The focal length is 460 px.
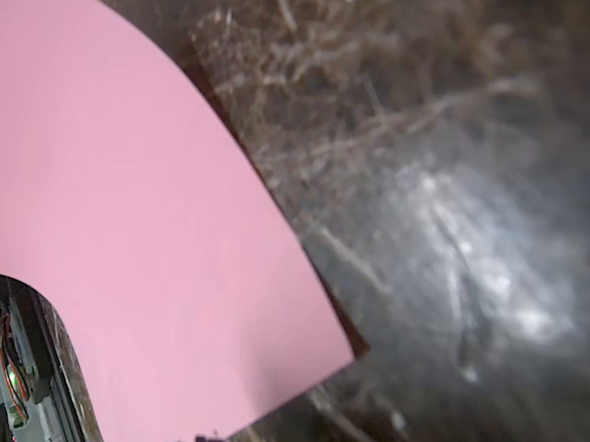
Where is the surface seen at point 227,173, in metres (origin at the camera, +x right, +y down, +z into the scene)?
(-0.014, -0.009, 0.090)

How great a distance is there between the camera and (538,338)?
57 millimetres

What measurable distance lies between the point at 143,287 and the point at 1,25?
7.4 centimetres

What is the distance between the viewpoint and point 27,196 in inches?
5.62

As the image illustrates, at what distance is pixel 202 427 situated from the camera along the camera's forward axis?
0.12 m

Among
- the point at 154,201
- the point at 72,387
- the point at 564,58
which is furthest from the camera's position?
the point at 72,387

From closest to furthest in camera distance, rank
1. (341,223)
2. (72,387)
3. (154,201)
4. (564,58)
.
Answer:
(564,58), (341,223), (154,201), (72,387)

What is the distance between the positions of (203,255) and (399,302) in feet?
0.16

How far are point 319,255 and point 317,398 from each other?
0.03 metres

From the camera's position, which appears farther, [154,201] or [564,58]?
[154,201]

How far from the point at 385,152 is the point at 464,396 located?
0.03 meters

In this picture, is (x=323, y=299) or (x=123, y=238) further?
(x=123, y=238)

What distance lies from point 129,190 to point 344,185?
7.0cm

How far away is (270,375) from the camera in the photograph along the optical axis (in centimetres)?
9.5

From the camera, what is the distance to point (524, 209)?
0.06 m

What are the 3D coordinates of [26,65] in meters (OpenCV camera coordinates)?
(-0.068, -0.037, 0.105)

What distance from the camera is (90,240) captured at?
5.67 inches

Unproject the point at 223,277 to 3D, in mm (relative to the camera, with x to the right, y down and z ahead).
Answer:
(-16, 11, 99)

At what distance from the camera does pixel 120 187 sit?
121mm

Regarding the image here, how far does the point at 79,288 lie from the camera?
0.17 m

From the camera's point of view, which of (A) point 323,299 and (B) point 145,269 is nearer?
(A) point 323,299

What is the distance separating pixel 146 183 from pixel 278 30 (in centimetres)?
5.5

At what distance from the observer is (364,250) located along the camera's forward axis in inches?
2.81
